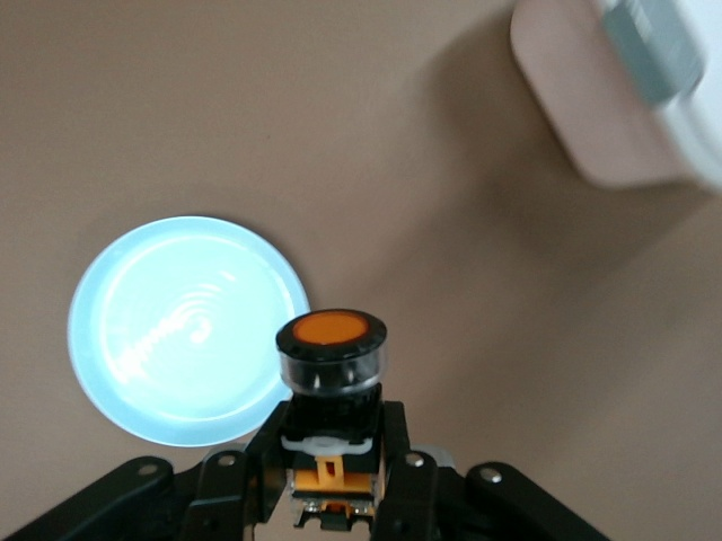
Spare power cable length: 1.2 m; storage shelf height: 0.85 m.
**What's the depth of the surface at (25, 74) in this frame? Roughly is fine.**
337mm.

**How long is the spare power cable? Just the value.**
1.2 m

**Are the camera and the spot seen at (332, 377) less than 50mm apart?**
No.

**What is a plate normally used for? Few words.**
Serving food

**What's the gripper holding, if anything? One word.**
Unsure

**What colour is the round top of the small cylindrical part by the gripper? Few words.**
Orange with a black rim

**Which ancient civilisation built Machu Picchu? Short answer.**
The Inca

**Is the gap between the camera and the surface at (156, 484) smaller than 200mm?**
Yes.

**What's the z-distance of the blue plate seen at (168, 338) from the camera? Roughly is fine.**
355mm.

